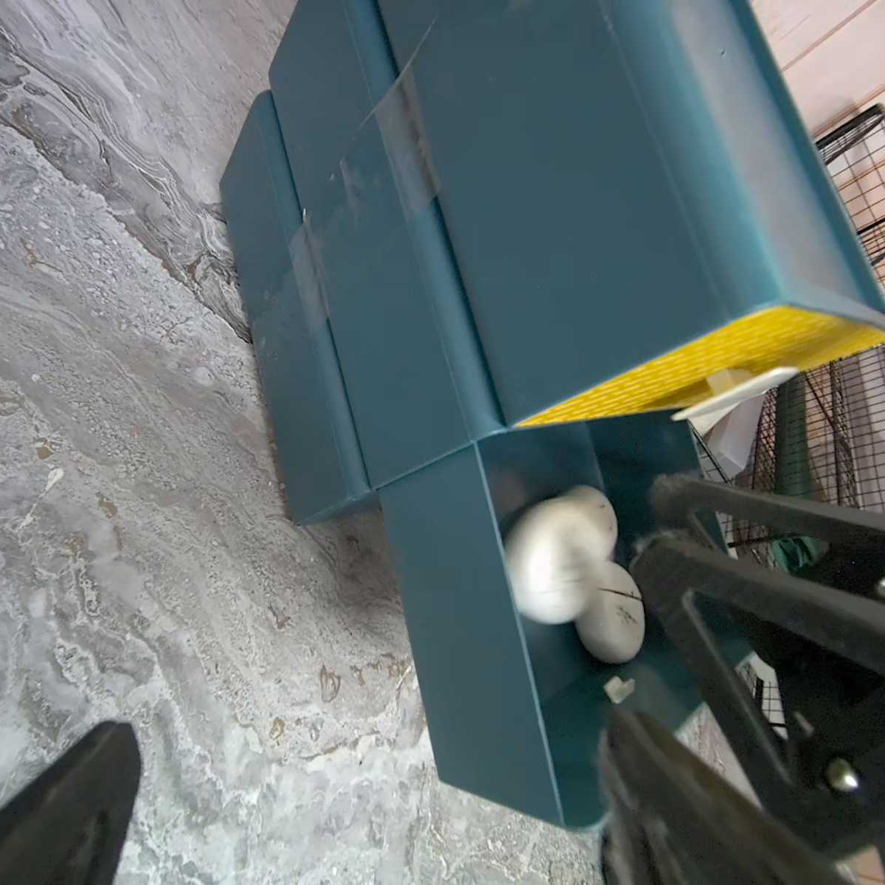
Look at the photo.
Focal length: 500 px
I need to move sideways to line up with the open drawer near (458, 614), and the move is 1.2 inches right.
